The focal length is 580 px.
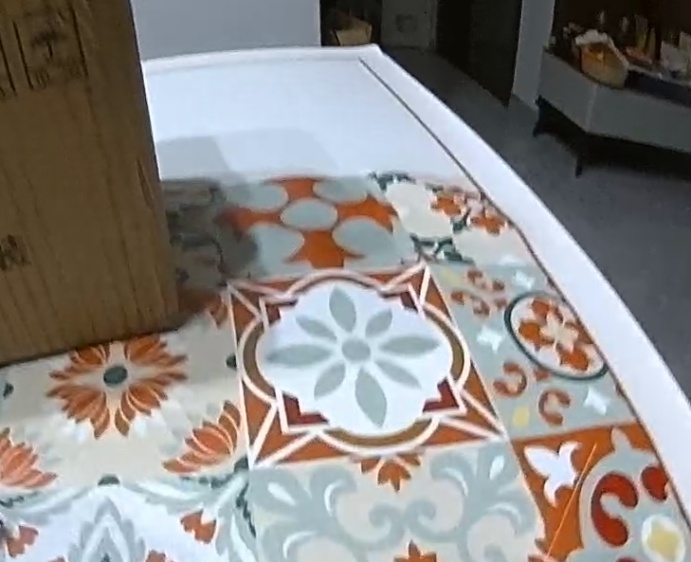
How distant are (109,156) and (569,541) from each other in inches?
7.42

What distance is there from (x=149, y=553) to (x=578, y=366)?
0.591 ft

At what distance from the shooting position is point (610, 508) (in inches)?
6.96

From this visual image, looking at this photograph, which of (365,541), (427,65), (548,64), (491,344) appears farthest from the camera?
(427,65)

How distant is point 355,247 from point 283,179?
0.077 m

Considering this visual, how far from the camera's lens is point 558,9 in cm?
211.6

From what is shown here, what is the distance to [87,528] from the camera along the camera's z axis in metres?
0.154

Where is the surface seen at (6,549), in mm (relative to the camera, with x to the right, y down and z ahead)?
(-104, 80, 144)

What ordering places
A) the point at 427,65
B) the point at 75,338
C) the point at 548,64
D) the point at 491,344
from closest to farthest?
the point at 75,338 < the point at 491,344 < the point at 548,64 < the point at 427,65

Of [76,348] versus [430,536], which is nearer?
[430,536]

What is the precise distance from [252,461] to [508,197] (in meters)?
0.226

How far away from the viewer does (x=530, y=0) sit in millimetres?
2306

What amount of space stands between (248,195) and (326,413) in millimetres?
156

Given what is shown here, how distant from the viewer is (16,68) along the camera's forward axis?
14.2cm

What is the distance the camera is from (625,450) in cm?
19.7

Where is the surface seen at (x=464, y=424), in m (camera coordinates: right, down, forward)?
(0.043, 0.048, 0.200)

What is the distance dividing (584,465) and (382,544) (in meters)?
0.082

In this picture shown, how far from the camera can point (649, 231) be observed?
1885mm

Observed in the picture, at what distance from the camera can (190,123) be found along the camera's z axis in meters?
0.403

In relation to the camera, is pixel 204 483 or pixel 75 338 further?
pixel 75 338

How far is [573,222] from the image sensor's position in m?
1.843

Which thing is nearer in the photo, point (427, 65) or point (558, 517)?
point (558, 517)

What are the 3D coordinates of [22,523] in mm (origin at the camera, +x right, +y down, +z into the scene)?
(-102, 74, 152)
